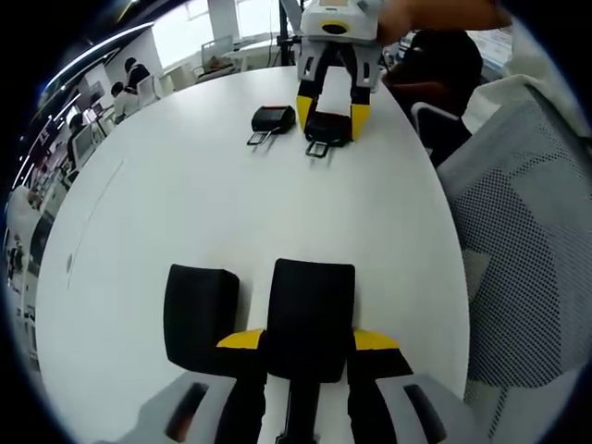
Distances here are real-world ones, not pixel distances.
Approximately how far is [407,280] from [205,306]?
14.6 centimetres

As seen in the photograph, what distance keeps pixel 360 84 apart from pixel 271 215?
17.8cm

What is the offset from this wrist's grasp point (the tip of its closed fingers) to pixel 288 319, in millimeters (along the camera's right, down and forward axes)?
(-13, -15, -19)

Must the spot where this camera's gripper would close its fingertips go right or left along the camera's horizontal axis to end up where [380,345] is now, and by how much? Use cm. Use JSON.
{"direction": "right", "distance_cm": 3.3}

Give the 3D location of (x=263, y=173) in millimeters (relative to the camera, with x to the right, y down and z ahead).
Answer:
(-44, -66, 193)

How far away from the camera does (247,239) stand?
158 millimetres

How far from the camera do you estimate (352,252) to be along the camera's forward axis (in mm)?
151

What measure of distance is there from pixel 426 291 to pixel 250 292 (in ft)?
0.46

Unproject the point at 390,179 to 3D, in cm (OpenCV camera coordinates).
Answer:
(8.9, -6.0, 18.6)

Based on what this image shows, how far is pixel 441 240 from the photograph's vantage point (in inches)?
6.00

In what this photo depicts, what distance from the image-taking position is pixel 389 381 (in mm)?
53

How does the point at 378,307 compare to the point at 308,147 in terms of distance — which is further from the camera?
the point at 308,147

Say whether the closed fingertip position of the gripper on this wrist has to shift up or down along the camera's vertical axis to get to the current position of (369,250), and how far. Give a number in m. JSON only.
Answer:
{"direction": "up", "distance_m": 0.048}

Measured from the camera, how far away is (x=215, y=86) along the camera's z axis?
382 mm

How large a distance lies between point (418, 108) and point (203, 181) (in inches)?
29.03

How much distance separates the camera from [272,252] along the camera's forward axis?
5.98 inches

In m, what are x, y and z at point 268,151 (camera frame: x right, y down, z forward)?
(-0.043, -0.100, 0.210)

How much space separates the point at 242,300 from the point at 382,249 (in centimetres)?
11.6

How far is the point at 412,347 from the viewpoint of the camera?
0.372ft

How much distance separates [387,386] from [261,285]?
110mm

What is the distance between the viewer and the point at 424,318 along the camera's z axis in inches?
4.84

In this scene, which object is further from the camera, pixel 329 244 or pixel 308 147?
pixel 308 147

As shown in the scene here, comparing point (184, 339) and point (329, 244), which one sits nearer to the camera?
point (184, 339)

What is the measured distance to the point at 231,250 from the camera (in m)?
0.15

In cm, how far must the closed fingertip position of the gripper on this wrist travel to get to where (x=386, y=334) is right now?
5.5

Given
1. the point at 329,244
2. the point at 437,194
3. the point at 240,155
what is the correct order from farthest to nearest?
the point at 240,155 > the point at 437,194 > the point at 329,244

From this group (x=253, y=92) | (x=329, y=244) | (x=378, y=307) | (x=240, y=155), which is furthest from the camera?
(x=253, y=92)
